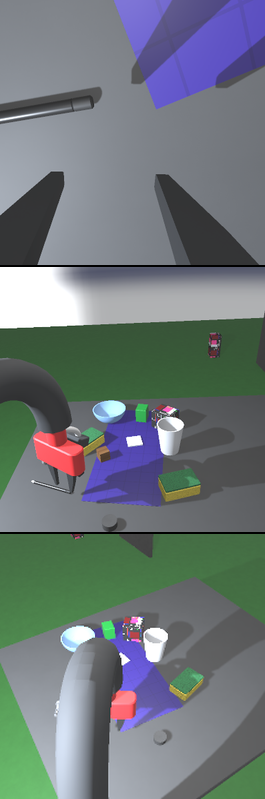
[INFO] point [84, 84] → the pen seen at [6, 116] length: 5.3 cm.
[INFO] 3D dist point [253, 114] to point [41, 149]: 14.3 cm.
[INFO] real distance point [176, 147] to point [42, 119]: 9.3 cm.
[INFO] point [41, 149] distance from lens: 15.4 cm.
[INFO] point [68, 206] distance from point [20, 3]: 14.0 cm.
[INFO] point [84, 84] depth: 13.9 cm.
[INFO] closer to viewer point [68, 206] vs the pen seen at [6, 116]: The pen seen at [6, 116].
